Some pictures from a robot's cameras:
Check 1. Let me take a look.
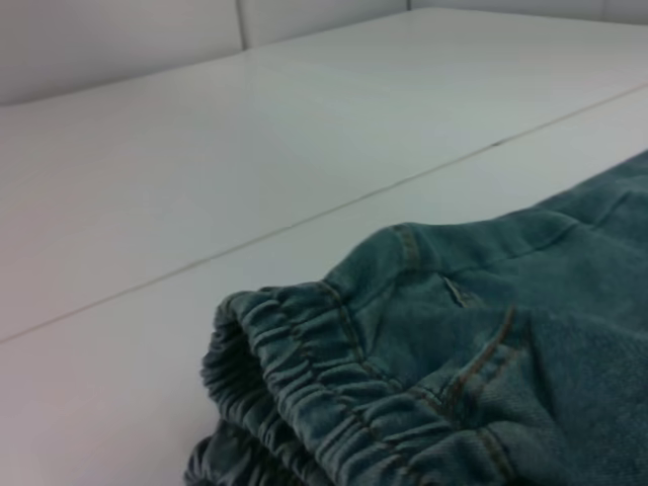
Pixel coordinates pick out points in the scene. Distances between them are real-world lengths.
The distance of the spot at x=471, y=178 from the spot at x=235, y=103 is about 35.6 cm.
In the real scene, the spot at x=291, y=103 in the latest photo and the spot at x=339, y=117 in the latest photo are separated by 9.0 cm, point to point.
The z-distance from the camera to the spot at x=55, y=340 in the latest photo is 33.6 cm.
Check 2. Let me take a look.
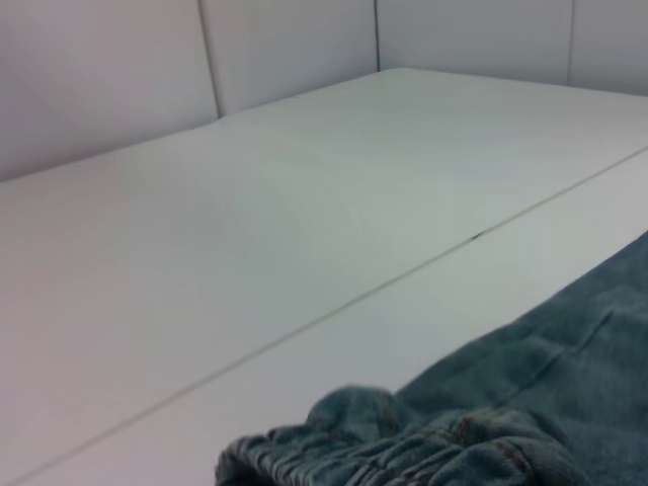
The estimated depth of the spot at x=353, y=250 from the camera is 54.4 cm.
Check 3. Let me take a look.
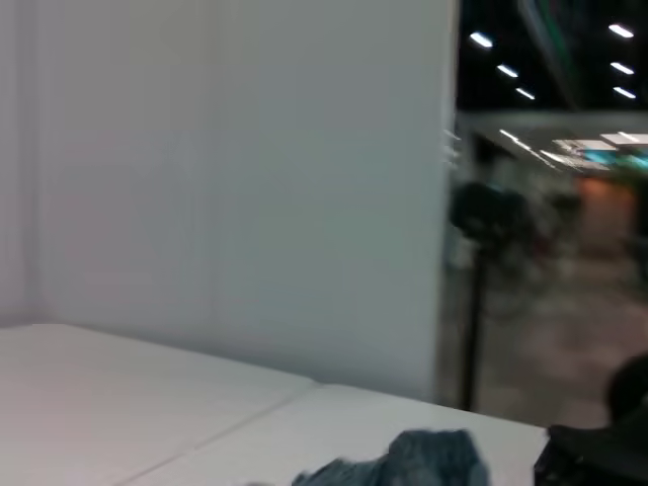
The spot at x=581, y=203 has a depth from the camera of 424.3 cm.
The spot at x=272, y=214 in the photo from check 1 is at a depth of 44.8 cm.
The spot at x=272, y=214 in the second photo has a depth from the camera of 63.8 cm.
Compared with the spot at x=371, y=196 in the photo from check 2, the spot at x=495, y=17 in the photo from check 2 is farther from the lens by 39.5 cm.
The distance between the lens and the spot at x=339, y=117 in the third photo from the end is 63.9 cm.
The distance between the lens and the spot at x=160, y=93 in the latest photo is 110.5 cm.
